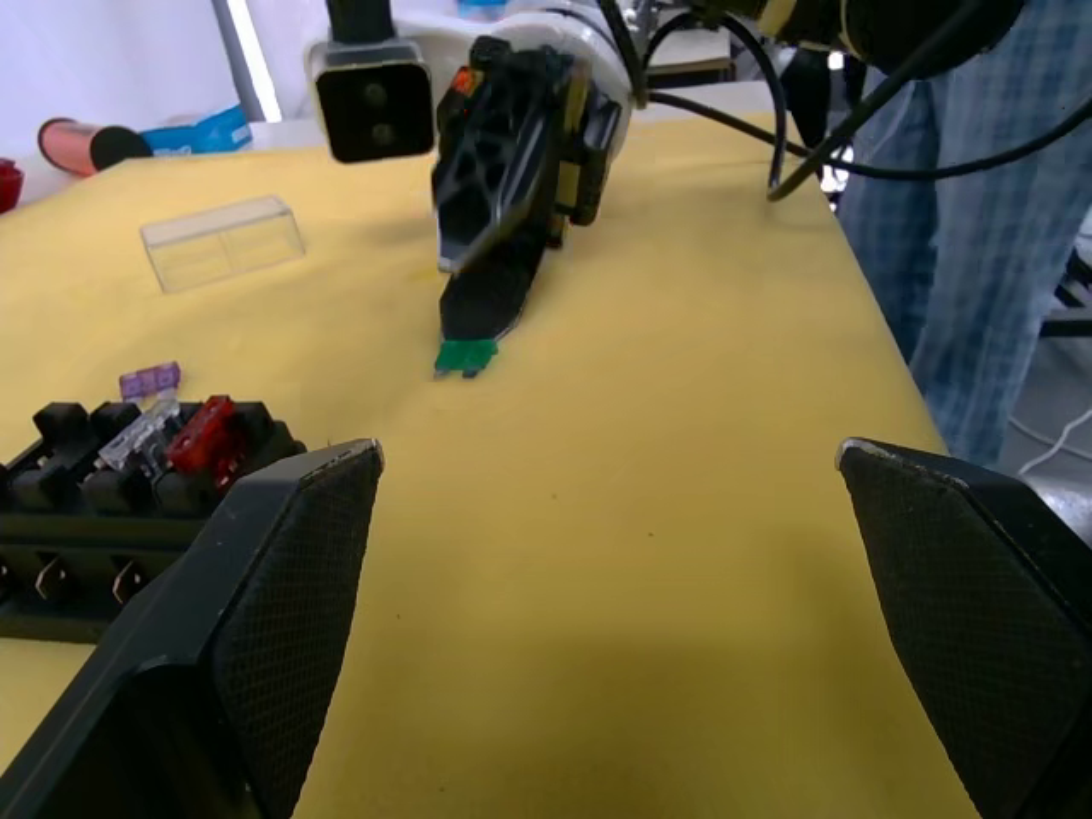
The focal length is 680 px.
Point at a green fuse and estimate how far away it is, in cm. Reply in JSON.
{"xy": [461, 357], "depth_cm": 21.8}
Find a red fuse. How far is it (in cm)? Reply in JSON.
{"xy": [210, 442], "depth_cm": 14.2}
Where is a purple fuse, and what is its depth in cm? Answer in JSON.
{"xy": [157, 379], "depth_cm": 22.9}
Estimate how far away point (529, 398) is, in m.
0.198
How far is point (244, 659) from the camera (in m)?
0.061
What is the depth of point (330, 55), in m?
0.234
